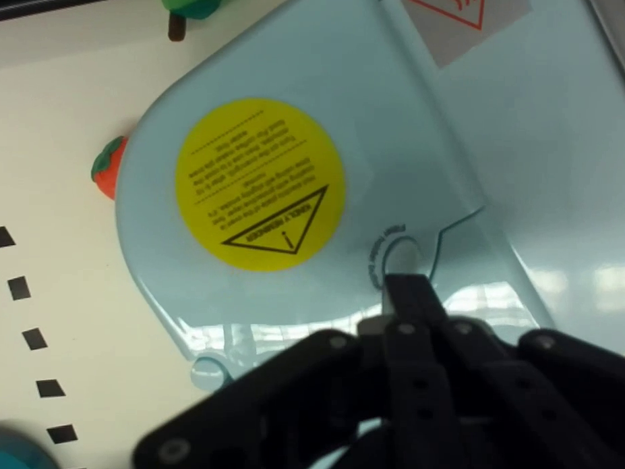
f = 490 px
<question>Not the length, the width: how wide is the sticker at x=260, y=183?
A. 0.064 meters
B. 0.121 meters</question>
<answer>A</answer>
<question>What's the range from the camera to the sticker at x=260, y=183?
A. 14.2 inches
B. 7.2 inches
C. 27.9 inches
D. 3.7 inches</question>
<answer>B</answer>
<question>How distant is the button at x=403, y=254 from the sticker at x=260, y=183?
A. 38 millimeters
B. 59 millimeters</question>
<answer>B</answer>
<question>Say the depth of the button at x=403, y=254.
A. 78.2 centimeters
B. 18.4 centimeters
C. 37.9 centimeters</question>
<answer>B</answer>
